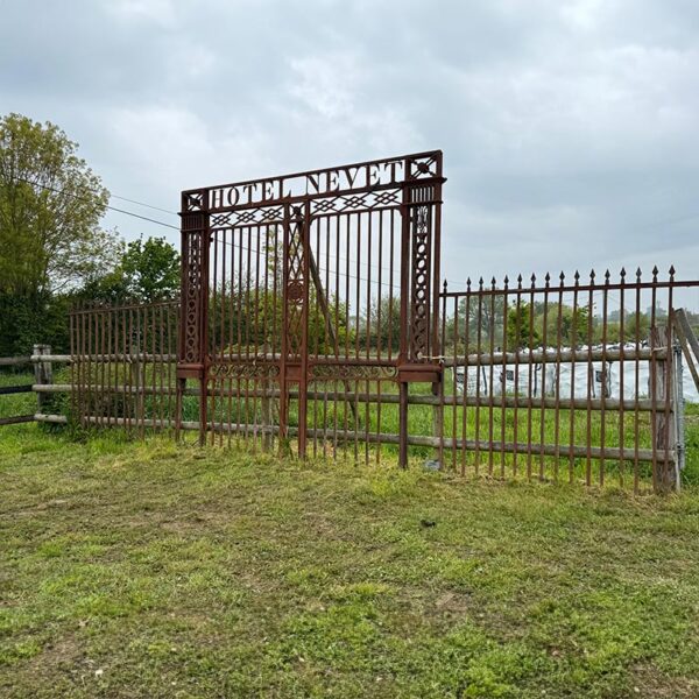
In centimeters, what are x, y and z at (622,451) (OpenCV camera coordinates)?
(218, 81, 462)

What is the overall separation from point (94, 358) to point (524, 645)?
6.66 metres

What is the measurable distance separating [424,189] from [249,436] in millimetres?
3530

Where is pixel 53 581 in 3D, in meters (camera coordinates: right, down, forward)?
(-1.54, 1.21, 3.01)

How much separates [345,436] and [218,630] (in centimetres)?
330

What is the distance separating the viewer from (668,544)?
353cm

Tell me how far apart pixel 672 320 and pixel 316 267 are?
10.7 feet

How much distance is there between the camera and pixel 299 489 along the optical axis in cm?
488

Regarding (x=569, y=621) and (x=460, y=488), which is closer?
(x=569, y=621)

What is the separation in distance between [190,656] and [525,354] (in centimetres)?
380

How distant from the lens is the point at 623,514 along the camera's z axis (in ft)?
13.5

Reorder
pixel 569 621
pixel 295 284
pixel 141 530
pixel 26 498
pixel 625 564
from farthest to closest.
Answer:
pixel 295 284
pixel 26 498
pixel 141 530
pixel 625 564
pixel 569 621

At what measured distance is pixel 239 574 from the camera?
312cm

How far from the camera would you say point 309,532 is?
382cm

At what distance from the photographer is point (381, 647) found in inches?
92.2

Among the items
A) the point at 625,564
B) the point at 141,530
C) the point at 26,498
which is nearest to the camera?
the point at 625,564

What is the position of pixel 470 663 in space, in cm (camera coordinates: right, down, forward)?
(46, 119, 220)

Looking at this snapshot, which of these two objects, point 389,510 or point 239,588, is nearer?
point 239,588

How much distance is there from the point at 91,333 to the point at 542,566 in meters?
6.51

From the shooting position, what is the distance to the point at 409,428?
287 inches

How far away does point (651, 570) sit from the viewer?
10.3 feet

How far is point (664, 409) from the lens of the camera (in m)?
4.53

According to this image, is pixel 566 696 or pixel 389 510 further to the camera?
pixel 389 510
